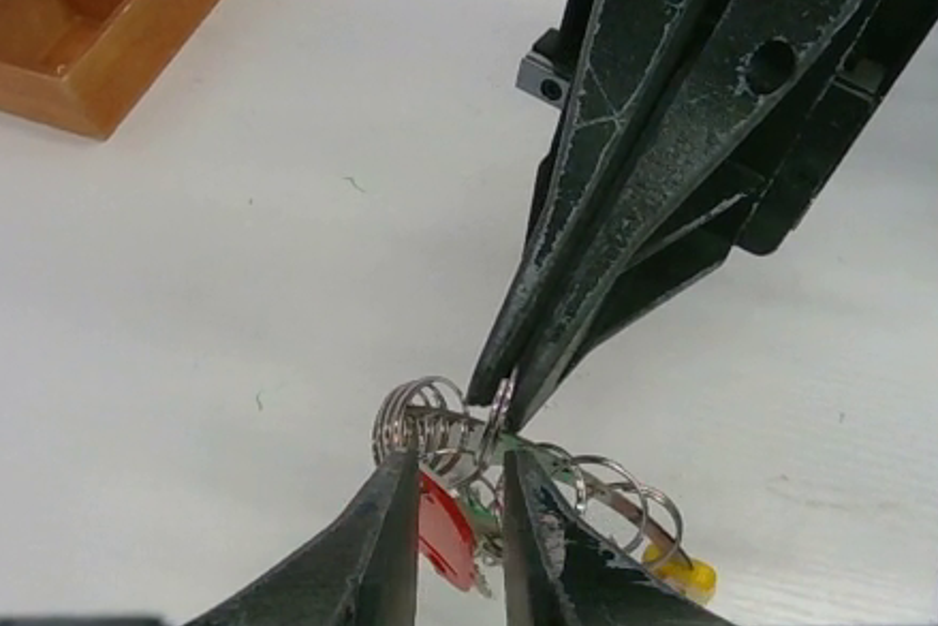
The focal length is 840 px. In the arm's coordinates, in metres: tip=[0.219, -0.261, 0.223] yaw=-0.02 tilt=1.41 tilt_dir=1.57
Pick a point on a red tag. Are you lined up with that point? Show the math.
Red tag: pixel (445, 530)
Spot straight below the gripper: (475, 513)
Offset right in the image ≈ -0.006 m
Offset up in the image ≈ -0.002 m
Image right, in the arm's axes = (cos(yaw), sin(yaw)) = (cos(-0.02), sin(-0.02)) = (1.000, -0.020)
Image up, in the arm's axes = (-sin(yaw), cos(yaw)) = (0.020, 1.000)
Move = offset right × image right + offset up × image up = -0.006 × (1.000, -0.020) + (-0.002) × (0.020, 1.000) = (-0.006, -0.002) m
Goal = tip + move = (0.219, -0.261) + (-0.006, -0.002) = (0.213, -0.263) m
Distance to move = √((-0.006)² + (-0.002)²) = 0.006 m
Lined up (within 0.02 m)? 0.006 < 0.02, so yes
